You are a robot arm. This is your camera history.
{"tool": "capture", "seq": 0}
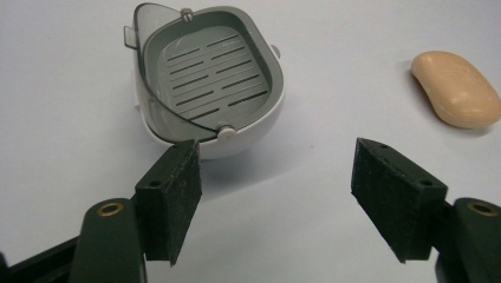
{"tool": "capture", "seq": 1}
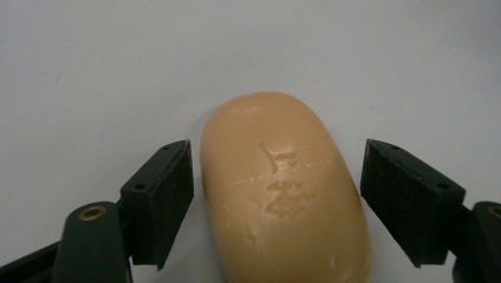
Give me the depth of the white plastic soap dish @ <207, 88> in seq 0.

17.1 centimeters.

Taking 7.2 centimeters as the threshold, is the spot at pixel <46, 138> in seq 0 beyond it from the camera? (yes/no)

Yes.

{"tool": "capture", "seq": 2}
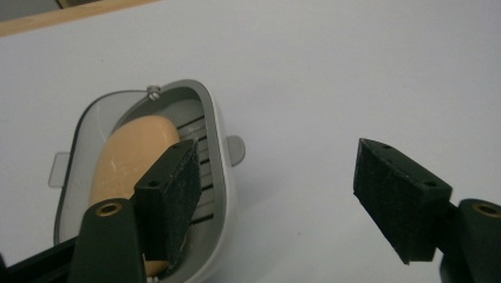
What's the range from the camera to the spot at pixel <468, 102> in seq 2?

23.9 centimeters.

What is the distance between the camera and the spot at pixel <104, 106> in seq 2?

16.2 centimeters.

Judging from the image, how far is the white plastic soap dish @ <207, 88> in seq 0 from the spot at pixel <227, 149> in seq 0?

5.3 centimeters.

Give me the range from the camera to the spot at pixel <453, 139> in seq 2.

21.5 centimeters.

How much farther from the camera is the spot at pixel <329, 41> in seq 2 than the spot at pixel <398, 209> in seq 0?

21.2 centimeters.

